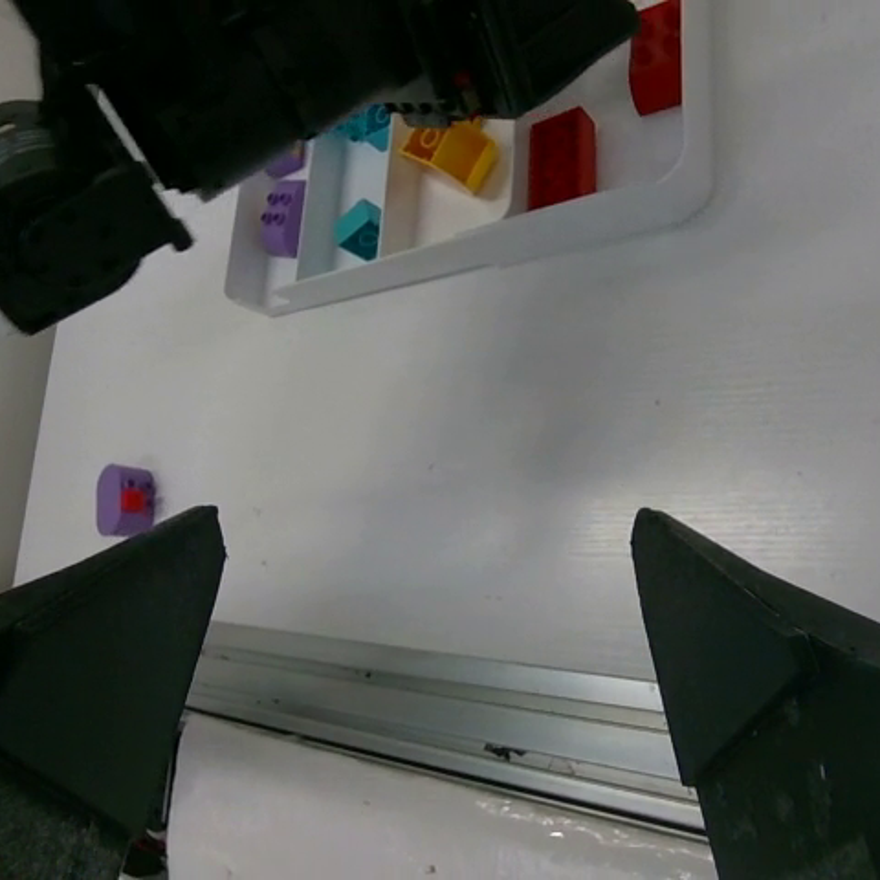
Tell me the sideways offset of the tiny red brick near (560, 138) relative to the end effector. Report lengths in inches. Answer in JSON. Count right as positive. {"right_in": 2.5}
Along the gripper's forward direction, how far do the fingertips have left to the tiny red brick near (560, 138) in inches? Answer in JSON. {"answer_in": 12.0}
